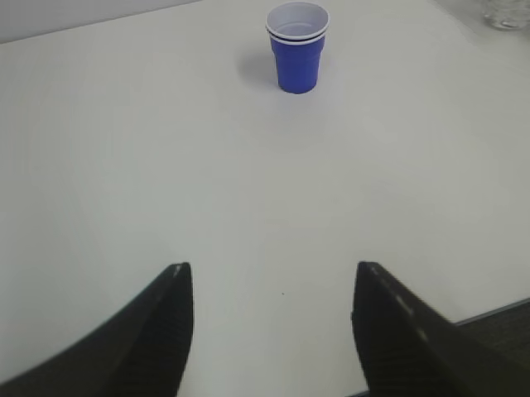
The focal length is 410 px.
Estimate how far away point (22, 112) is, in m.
0.523
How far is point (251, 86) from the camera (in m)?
0.525
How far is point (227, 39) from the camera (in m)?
0.587
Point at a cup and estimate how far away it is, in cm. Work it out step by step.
Position in the image: (296, 25)
Edges: (271, 41), (320, 52)
Apparent span = √((320 - 271)² + (52 - 41)²) = 50 px
Actual span ≈ 5.7 cm
Distance from the camera = focal length · actual span / apparent span = 410 · 5.7 / 50 = 46.7 cm
